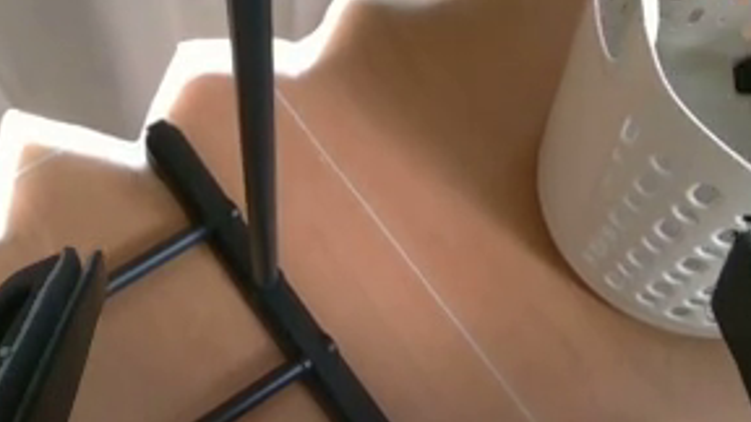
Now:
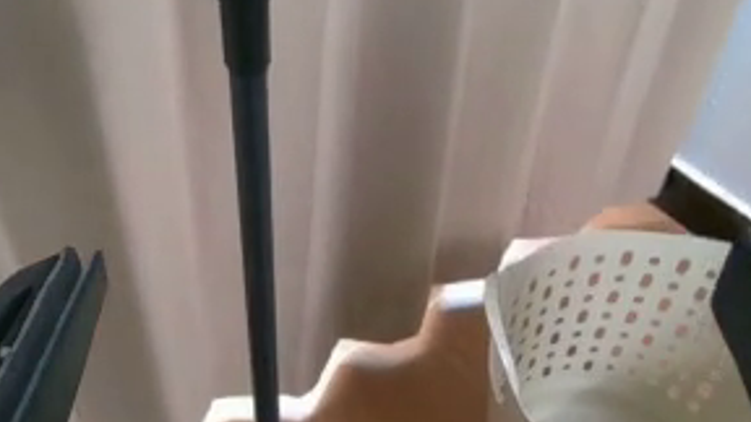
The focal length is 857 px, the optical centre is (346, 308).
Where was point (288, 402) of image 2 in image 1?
[282, 50]
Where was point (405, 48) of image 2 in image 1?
out of view
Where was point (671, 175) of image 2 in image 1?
out of view
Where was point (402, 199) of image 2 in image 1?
out of view
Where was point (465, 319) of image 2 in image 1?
out of view
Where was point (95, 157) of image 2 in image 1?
out of view
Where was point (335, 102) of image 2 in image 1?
out of view
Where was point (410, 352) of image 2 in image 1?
out of view
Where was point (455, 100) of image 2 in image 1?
out of view
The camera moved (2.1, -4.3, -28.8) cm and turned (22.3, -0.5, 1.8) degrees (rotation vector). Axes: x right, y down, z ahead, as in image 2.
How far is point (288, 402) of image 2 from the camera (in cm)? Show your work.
Same point in image 1: (282, 50)
Lens distortion: small
Without the rotation = (282, 50) rotated by (-22.3, 0.5, -1.8) degrees = (289, 393)
Shift in y = 393 - 402 = -9 px, too small to triangulate
Estimated depth ~ 126.0 cm
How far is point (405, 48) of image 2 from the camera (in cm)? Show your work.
Same point in image 1: out of view, so can't triangulate
Estimated depth ~ 90.2 cm
